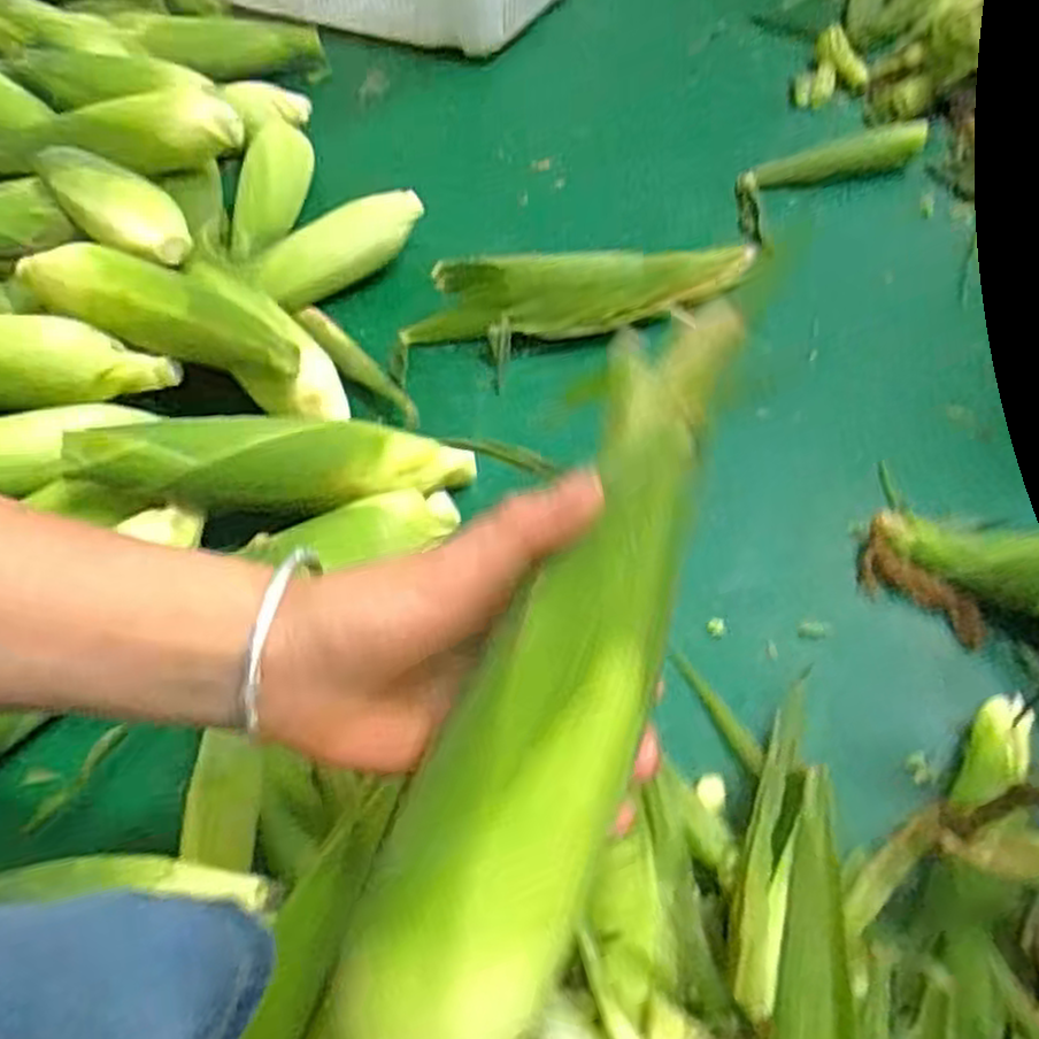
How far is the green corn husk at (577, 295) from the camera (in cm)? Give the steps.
Edge pixels: (431, 275), (754, 261)
Actual span ≈ 27.7 cm
Span in pixels = √((754 - 431)² + (275 - 261)²) = 323 px
Focal length ≈ 860 px
Depth = focal length · actual span / span in pixels = 860 · 27.7 / 323 = 73.8 cm
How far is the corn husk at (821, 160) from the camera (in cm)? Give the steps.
Edge pixels: (738, 184), (928, 135)
Actual span ≈ 19.8 cm
Span in pixels = √((928 - 738)² + (184 - 135)²) = 196 px
Depth = focal length · actual span / span in pixels = 860 · 19.8 / 196 = 86.9 cm
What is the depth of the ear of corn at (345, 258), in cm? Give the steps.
Edge pixels: (264, 291), (422, 203)
Actual span ≈ 16.5 cm
Span in pixels = √((422 - 264)² + (291 - 203)²) = 181 px
Depth = focal length · actual span / span in pixels = 860 · 16.5 / 181 = 78.4 cm
